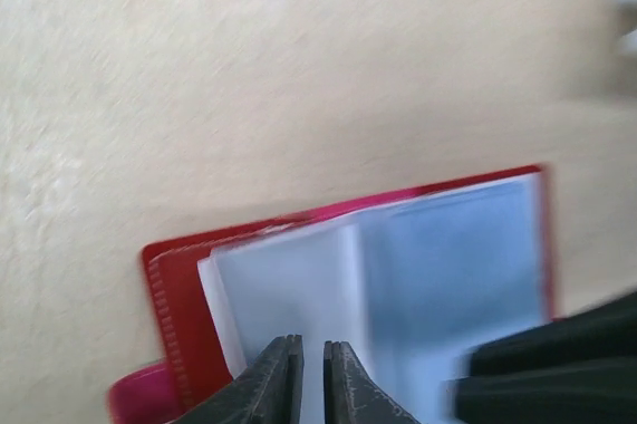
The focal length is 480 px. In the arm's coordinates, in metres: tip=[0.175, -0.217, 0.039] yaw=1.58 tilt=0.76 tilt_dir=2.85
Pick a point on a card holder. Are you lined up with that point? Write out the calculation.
Card holder: at (175, 290)
Spot straight below the gripper: (295, 331)
Error right in the image ≈ -0.041 m
Error up in the image ≈ 0.015 m
Image right, in the arm's axes = (cos(yaw), sin(yaw)) = (cos(1.58), sin(1.58)) = (-0.009, 1.000)
Image up, in the arm's axes = (-sin(yaw), cos(yaw)) = (-1.000, -0.009)
Move = error right × image right + error up × image up = -0.041 × (-0.009, 1.000) + 0.015 × (-1.000, -0.009) = (-0.015, -0.041) m
Target = tip + move = (0.175, -0.217) + (-0.015, -0.041) = (0.160, -0.258) m
Length of the move = √((-0.015)² + (-0.041)²) = 0.044 m
Lined up (within 0.02 m)? 0.044 ≥ 0.02, so no
